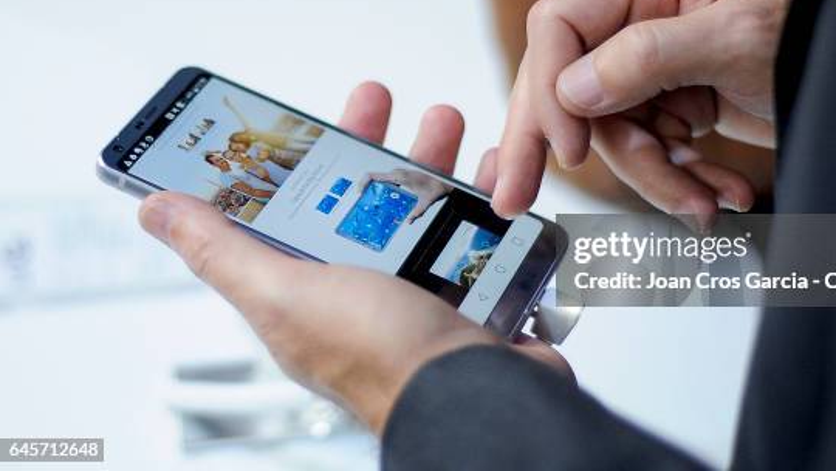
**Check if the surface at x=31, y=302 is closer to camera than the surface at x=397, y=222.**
no

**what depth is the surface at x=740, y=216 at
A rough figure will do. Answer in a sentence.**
In this image, the depth of the surface at x=740, y=216 is roughly 495 millimeters.

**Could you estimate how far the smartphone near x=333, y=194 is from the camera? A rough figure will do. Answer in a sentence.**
From the viewpoint of this photo, the smartphone near x=333, y=194 is 475 millimeters away.

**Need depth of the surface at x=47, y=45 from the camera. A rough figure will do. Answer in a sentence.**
The depth at the surface at x=47, y=45 is 692 millimeters.

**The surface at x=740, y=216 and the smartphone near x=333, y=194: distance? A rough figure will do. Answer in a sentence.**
A string stretched from the surface at x=740, y=216 to the smartphone near x=333, y=194 would measure 126 millimeters.

